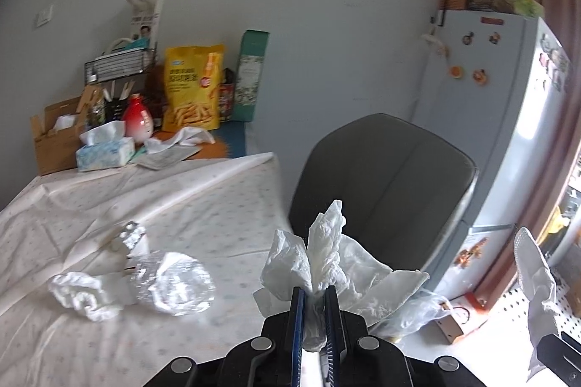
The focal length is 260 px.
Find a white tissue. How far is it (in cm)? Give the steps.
Pixel: (371, 290)
Edge pixels: (274, 235), (377, 321)
Apparent size = √((377 - 274)² + (321 - 235)²) = 134 px
True size ≈ 7.1 cm
Depth = focal length × true size / apparent size = 260 × 7.1 / 134 = 13.8 cm
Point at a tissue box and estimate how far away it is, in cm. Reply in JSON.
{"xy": [107, 154], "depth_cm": 43.2}
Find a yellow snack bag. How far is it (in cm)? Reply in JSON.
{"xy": [193, 70], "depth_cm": 61.5}
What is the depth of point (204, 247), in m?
0.34
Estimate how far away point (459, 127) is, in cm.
83.5
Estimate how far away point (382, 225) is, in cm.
57.5
